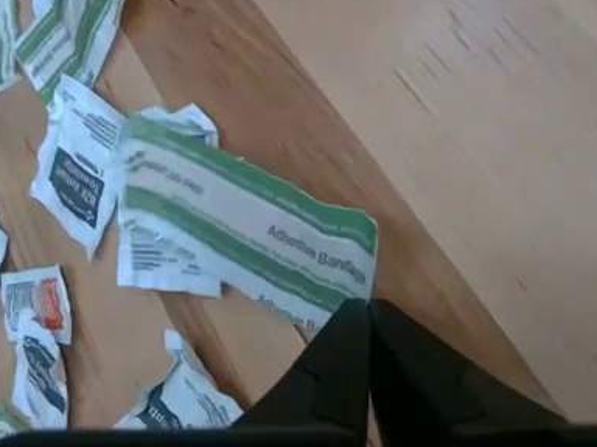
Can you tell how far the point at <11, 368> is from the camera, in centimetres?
24.4 centimetres
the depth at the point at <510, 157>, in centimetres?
9.5 centimetres
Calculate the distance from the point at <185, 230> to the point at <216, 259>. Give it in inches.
0.6 inches
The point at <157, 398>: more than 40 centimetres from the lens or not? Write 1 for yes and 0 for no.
0
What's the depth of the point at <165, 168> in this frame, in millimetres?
154 millimetres
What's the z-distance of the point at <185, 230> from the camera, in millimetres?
151 millimetres
